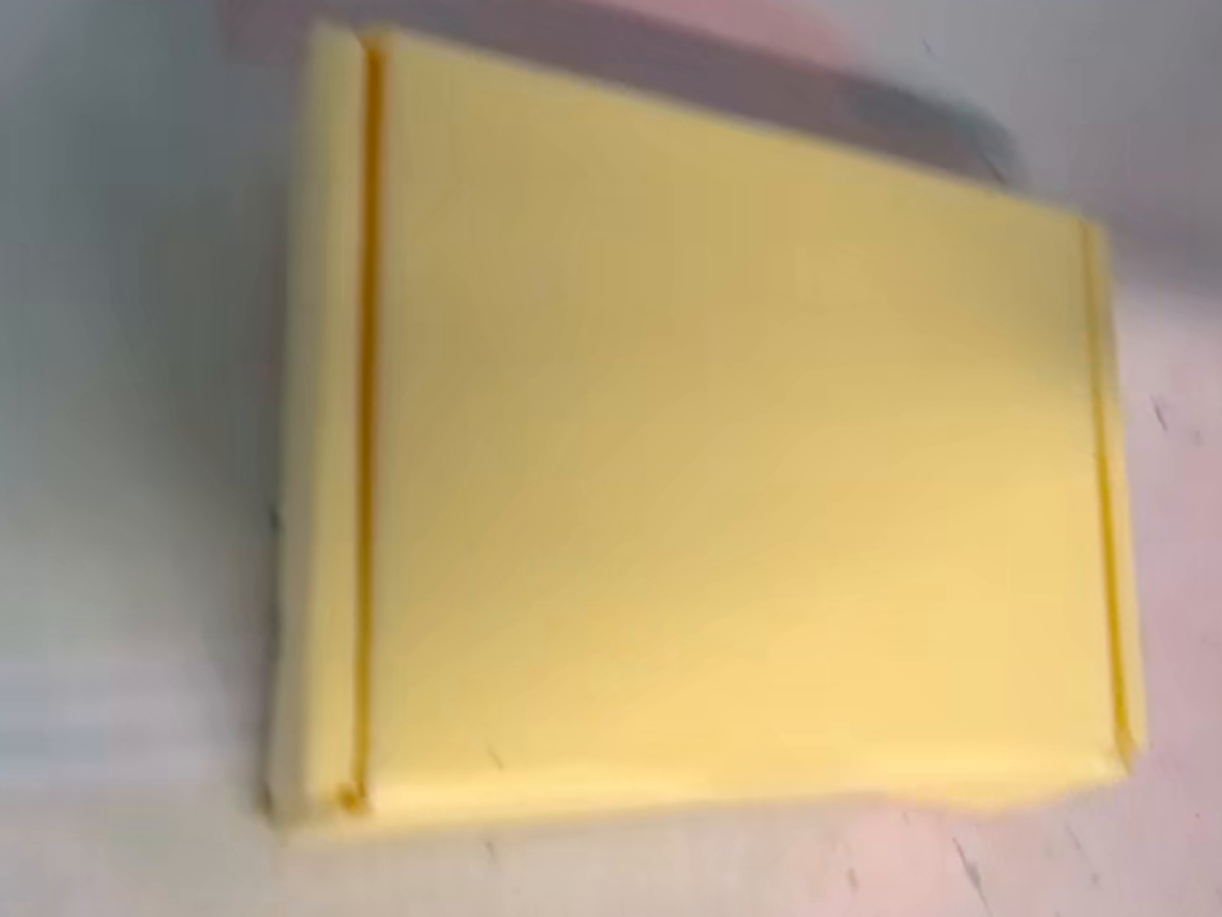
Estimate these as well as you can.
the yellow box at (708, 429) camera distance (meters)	0.20
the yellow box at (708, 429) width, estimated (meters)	0.10
